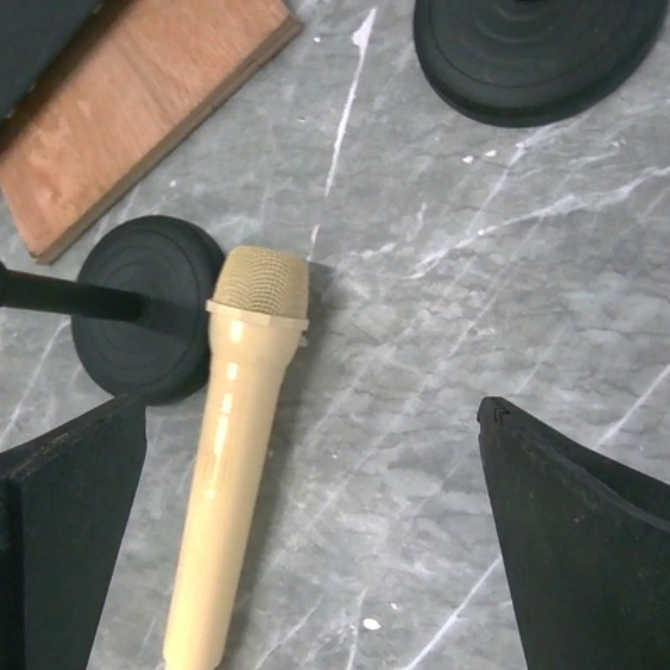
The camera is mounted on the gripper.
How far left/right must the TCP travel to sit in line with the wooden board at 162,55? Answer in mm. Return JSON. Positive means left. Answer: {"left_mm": 94}
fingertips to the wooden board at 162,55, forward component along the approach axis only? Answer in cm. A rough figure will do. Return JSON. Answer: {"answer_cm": 27}
